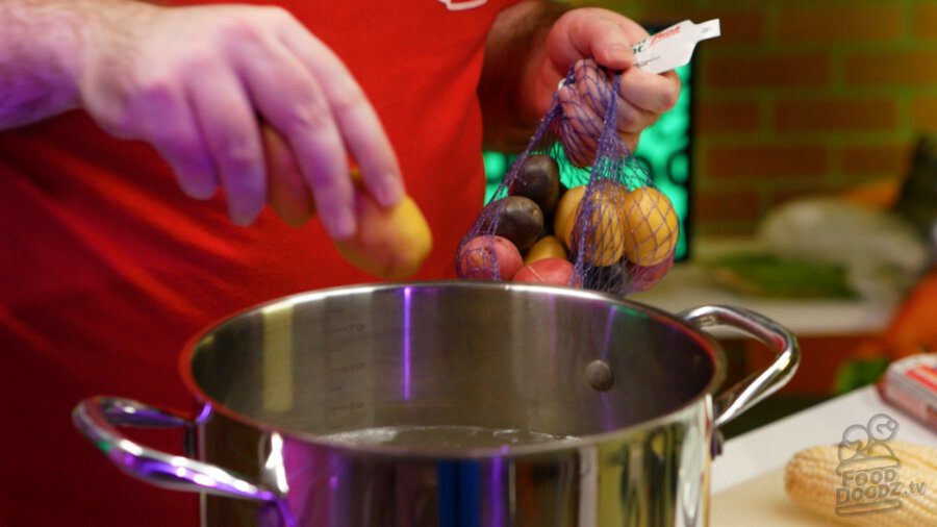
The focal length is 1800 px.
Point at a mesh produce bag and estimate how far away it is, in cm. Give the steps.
Location: (575, 203)
Endpoints: (548, 282), (618, 74)
Span in the image = sqrt((618 - 548)^2 + (282 - 74)^2) = 219 px
Actual span ≈ 15.1 cm
Distance from the camera = focal length * actual span / span in the image = 1800 * 15.1 / 219 = 124.1 cm
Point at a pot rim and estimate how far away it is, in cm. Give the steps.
Location: (461, 451)
Endpoints: (182, 376), (724, 376)
Span in the image = 724 - 182 = 542 px
Actual span ≈ 26.0 cm
Distance from the camera = focal length * actual span / span in the image = 1800 * 26.0 / 542 = 86.3 cm
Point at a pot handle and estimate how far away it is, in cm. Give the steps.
Location: (153, 459)
Endpoints: (74, 409), (278, 501)
Span in the image = sqrt((278 - 74)^2 + (501 - 409)^2) = 224 px
Actual span ≈ 10.4 cm
Distance from the camera = focal length * actual span / span in the image = 1800 * 10.4 / 224 = 83.6 cm
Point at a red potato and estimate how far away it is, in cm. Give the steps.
Location: (547, 272)
Endpoints: (514, 275), (573, 270)
Span in the image = sqrt((573 - 514)^2 + (275 - 270)^2) = 59 px
Actual span ≈ 3.8 cm
Distance from the camera = focal length * actual span / span in the image = 1800 * 3.8 / 59 = 115.9 cm
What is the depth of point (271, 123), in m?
0.911
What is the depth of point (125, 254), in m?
1.337
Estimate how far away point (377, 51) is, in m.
1.389
